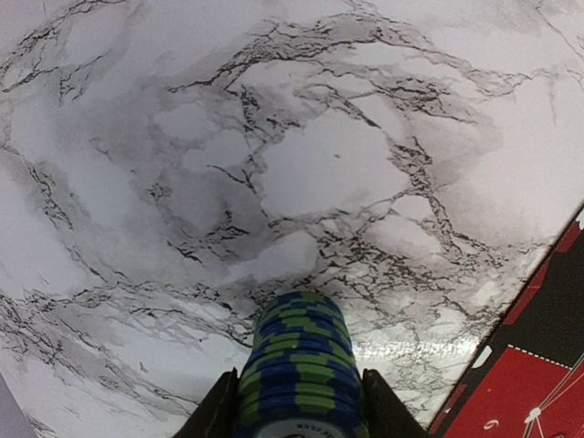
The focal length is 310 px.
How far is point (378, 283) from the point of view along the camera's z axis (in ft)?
0.422

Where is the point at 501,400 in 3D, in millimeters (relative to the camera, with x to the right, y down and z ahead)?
(132, 113, 147)

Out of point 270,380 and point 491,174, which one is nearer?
point 270,380

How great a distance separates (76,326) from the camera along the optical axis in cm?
13.9

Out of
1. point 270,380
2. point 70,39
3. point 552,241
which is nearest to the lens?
point 270,380

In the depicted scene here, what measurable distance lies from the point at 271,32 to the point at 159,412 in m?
0.212

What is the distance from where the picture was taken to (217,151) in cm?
11.5

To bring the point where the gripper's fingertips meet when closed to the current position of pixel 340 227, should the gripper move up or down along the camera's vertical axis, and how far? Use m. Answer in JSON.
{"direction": "up", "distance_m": 0.052}

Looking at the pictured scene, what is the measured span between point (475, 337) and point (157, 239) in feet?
0.538

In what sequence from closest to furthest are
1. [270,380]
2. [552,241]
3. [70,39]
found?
[270,380], [70,39], [552,241]

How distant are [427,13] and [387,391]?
0.456 feet

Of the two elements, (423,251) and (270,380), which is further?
(423,251)

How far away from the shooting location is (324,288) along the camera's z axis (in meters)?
0.129

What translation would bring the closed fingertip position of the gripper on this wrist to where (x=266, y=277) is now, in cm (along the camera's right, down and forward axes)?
(-1.4, -3.1, 3.5)

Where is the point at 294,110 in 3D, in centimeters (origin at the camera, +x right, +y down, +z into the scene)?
(-0.1, -4.3, 11.1)

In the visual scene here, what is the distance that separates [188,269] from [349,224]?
0.072 metres

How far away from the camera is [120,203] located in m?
0.121

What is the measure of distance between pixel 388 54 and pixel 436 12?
0.032m

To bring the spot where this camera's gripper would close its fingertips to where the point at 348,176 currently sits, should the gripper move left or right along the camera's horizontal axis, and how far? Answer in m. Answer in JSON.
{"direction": "right", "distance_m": 0.018}

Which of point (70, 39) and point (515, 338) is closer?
point (70, 39)

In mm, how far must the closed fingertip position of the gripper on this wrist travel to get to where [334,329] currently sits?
23

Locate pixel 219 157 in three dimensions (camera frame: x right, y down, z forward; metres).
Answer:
(-0.031, -0.027, 0.116)

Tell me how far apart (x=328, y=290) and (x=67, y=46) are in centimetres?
17.0

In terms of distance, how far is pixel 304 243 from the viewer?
0.124 meters

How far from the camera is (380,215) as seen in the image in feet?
0.397

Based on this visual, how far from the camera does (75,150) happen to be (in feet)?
0.376

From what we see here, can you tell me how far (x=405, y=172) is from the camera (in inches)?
4.58
